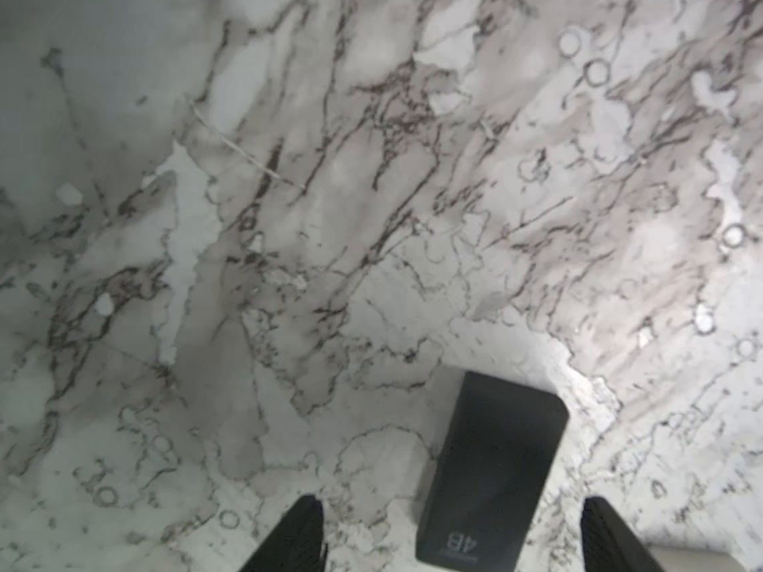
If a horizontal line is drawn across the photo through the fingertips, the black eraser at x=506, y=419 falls above it.
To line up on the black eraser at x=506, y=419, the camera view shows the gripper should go up.
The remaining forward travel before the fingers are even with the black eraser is 13 mm.
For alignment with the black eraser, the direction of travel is right.
